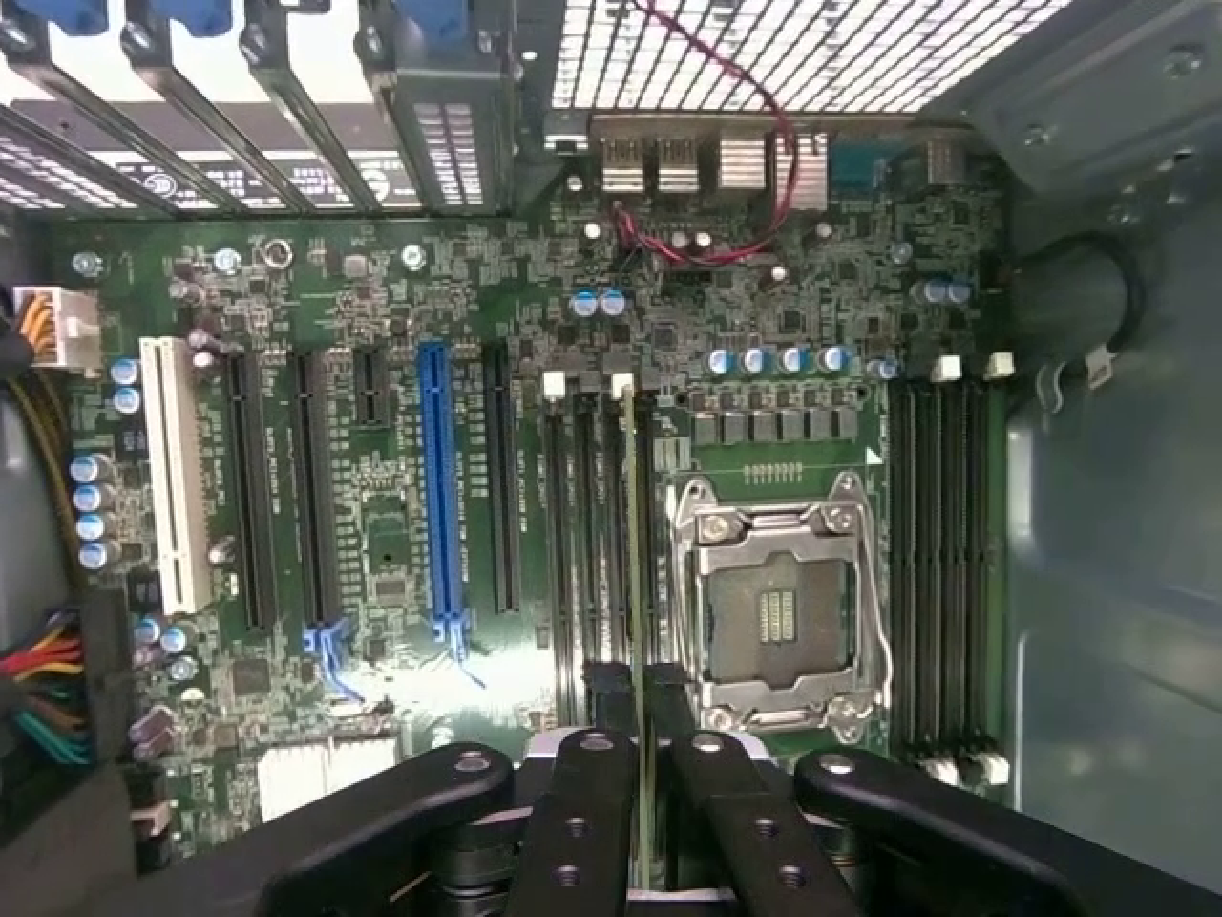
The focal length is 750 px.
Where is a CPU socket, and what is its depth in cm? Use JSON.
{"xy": [783, 648], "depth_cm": 27.3}
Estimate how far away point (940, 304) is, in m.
0.274
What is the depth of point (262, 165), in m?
0.196
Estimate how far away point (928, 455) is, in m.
0.274
